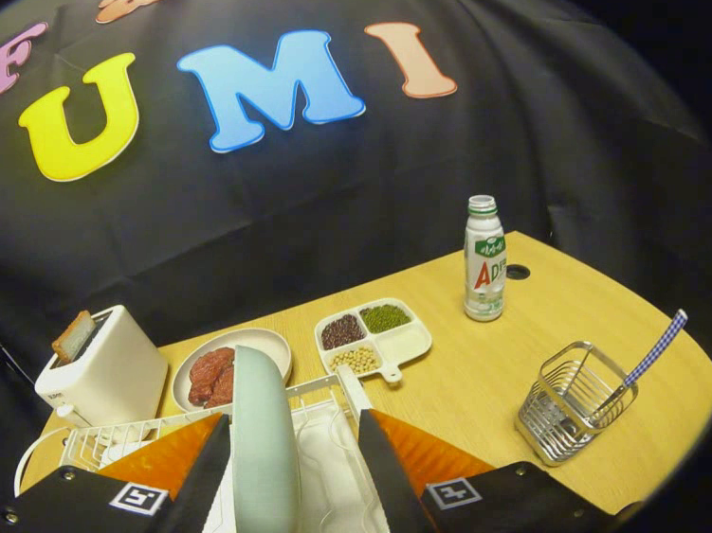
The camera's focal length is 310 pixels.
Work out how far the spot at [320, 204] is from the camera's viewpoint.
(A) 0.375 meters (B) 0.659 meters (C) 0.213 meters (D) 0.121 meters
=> B
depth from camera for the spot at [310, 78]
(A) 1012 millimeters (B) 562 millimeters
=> B
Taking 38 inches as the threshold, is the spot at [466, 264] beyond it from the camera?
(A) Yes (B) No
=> B
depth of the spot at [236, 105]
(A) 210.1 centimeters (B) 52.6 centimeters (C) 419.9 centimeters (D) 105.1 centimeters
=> B
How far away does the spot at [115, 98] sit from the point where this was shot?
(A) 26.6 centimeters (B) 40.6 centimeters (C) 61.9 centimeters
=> B
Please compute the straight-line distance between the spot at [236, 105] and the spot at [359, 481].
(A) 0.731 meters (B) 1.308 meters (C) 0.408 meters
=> A
